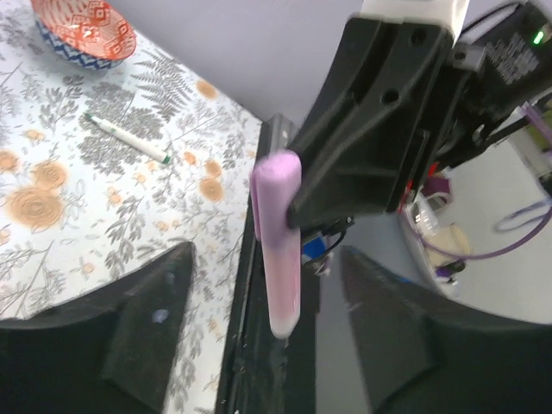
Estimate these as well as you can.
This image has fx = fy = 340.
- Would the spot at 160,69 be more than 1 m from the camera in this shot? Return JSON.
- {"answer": false}
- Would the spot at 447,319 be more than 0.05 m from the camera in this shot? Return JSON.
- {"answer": true}
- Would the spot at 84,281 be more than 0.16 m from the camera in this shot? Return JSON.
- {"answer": true}
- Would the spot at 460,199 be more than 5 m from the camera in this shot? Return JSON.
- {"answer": false}
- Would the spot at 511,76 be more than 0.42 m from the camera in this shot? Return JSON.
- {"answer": false}
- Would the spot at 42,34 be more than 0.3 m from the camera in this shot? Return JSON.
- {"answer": true}
